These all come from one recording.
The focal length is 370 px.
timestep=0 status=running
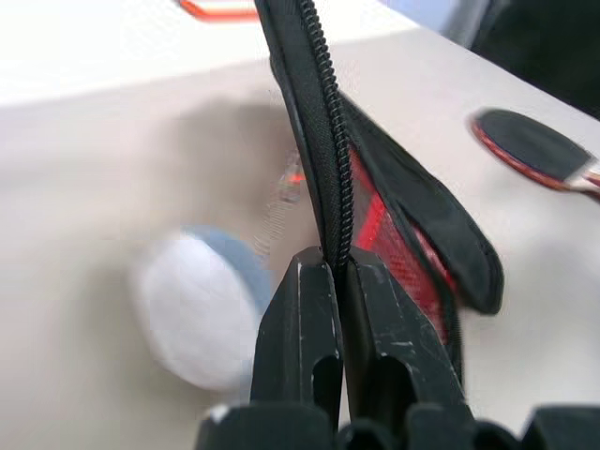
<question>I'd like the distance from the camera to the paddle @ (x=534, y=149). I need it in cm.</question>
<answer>~45.0 centimeters</answer>
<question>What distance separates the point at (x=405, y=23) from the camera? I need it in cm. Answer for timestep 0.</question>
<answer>~70.6 centimeters</answer>
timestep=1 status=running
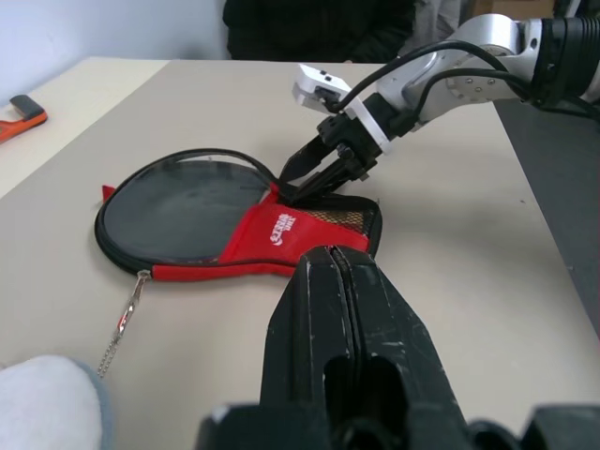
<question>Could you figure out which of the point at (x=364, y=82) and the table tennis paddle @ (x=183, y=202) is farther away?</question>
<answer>the table tennis paddle @ (x=183, y=202)</answer>
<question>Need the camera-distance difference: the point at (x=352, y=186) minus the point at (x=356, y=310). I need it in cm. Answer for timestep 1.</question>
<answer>~33.1 centimeters</answer>
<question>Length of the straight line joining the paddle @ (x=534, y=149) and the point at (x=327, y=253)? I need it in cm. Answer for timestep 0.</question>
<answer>~47.4 centimeters</answer>
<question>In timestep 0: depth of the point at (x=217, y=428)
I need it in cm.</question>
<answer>~4.9 centimeters</answer>
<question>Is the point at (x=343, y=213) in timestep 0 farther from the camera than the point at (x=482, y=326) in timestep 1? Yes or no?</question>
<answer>no</answer>
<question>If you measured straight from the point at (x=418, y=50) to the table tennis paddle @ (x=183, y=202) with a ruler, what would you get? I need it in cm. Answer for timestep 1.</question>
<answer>~26.3 centimeters</answer>
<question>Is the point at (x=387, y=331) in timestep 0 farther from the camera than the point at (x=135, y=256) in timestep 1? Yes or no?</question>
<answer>no</answer>
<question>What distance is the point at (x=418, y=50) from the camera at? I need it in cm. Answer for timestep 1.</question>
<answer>~28.9 centimeters</answer>
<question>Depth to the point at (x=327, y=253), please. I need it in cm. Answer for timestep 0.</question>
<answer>~8.3 centimeters</answer>
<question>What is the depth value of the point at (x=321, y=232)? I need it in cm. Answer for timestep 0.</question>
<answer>~8.5 centimeters</answer>
